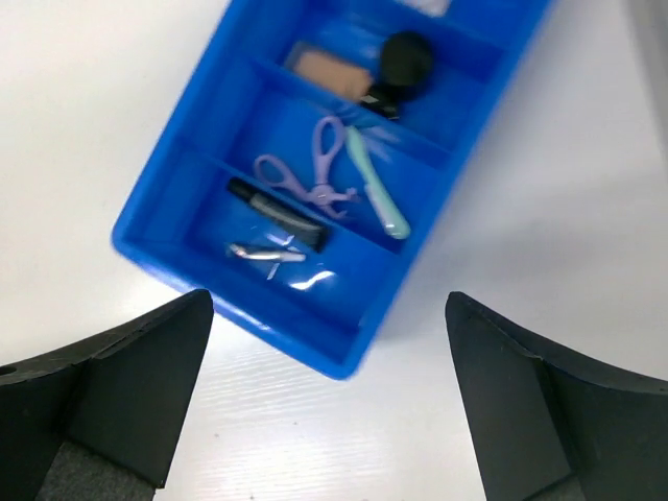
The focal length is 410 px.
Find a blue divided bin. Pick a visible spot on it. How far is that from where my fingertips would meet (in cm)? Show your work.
Where the fingertips would meet: pixel (327, 300), depth ≈ 14.9 cm
Blue divided bin: pixel (318, 308), depth ≈ 35.1 cm
Forward = object depth - fingertip depth = 35.1 - 14.9 = 20.2 cm
Right of the fingertips ≈ -1.5 cm
Down from the fingertips ≈ 3.3 cm
Straight-line distance = √(forward² + right² + down²) = √(20.2² + (-1.5)² + 3.3²) = 20.5 cm
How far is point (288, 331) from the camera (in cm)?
28.5
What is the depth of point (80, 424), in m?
0.077
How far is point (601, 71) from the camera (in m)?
0.333
